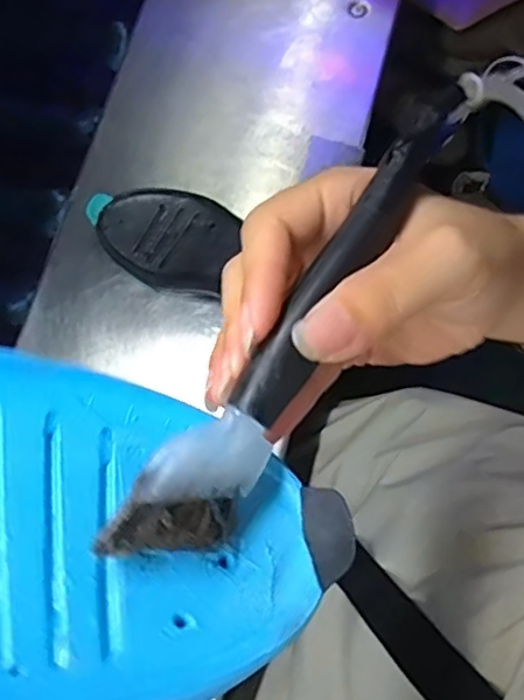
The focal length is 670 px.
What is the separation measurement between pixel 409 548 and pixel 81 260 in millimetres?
355

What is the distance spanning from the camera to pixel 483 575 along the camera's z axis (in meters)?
0.388

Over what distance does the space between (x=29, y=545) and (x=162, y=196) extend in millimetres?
437

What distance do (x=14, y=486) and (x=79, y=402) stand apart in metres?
0.030

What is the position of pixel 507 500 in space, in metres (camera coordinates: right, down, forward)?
(0.148, 0.091, 0.399)

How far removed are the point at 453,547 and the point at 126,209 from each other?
371 mm

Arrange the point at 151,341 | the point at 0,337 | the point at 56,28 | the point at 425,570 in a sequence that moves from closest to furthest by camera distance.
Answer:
the point at 425,570, the point at 151,341, the point at 0,337, the point at 56,28

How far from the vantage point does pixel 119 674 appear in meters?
0.166

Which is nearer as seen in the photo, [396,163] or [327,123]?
[396,163]

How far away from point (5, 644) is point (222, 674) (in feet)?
0.179

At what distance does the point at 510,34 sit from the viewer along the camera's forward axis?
0.801m

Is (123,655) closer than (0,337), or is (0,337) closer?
(123,655)

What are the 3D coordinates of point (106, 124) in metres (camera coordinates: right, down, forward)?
(-0.142, -0.207, 0.620)

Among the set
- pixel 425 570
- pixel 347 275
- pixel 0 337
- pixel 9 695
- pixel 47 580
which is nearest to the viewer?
pixel 9 695

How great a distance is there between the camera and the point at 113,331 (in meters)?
0.562

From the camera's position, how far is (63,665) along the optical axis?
16.1 centimetres

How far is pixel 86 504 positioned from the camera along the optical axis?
19.0 centimetres

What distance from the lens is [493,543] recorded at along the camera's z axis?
0.392 meters

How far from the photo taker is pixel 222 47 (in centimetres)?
63.4

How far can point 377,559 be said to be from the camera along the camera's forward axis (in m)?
0.461

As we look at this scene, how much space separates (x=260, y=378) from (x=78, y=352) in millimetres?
401

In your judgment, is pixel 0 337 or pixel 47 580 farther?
pixel 0 337

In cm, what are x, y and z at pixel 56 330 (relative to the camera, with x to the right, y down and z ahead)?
(-17.2, -1.7, 56.7)
